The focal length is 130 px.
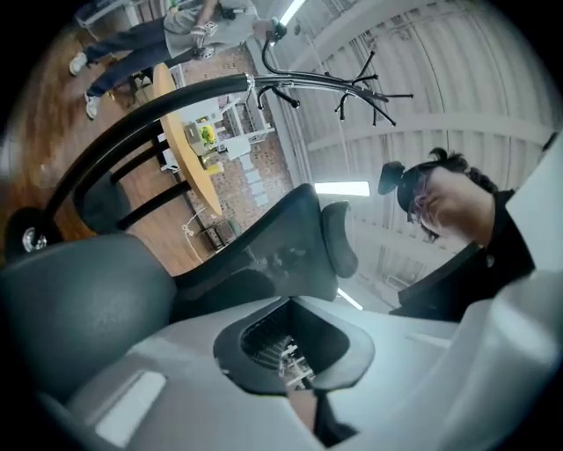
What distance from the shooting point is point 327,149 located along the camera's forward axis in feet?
6.979

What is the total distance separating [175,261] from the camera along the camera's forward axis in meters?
1.075

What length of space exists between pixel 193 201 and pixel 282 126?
224.4 centimetres

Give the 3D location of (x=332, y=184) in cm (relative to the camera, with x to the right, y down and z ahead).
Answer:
(74.0, -67.3, 192.9)

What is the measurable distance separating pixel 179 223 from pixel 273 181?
185.5 centimetres

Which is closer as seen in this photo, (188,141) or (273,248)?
(273,248)

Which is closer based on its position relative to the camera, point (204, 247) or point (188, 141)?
point (188, 141)

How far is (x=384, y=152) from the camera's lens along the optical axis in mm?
1410

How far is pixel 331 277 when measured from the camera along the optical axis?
496 mm

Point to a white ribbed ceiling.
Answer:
[458, 97]

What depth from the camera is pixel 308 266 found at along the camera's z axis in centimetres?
41.1

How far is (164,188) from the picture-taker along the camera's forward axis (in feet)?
4.429

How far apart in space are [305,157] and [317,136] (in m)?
0.466

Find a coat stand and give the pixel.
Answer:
(353, 84)

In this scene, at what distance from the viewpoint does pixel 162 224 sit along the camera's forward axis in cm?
107.7

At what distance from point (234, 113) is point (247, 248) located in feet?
7.376

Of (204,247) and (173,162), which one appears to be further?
(204,247)

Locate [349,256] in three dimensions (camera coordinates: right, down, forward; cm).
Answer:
(27.1, 11.9, 51.1)

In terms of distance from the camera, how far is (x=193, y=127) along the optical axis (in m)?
0.464
